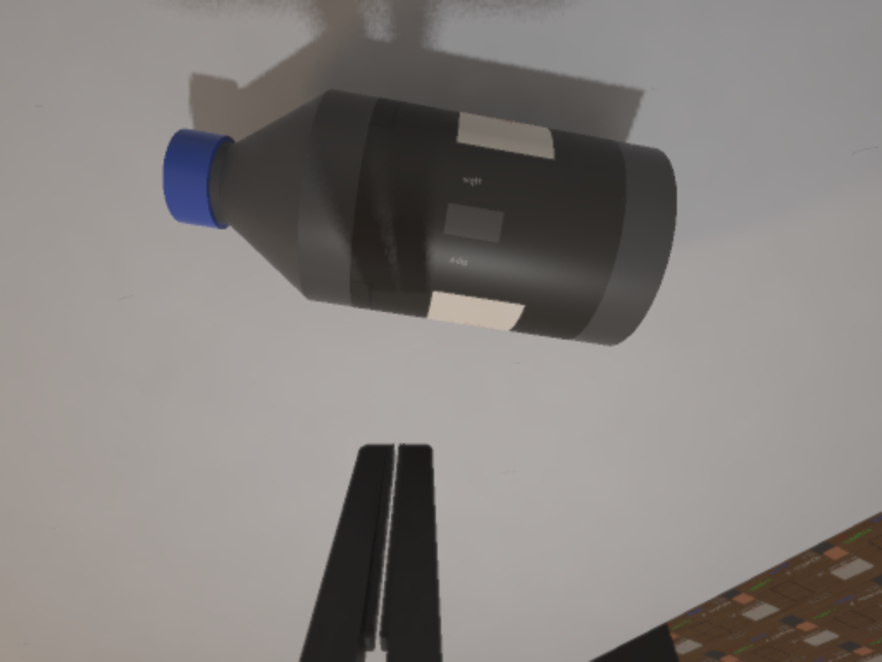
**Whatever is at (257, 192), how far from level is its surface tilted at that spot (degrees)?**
About 40 degrees

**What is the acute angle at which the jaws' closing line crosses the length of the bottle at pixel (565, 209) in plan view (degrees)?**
About 10 degrees

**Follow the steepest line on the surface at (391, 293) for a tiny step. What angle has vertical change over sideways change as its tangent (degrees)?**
About 23 degrees

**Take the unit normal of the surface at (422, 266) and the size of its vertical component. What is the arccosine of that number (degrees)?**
About 1 degree

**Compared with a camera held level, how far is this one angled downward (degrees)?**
About 55 degrees

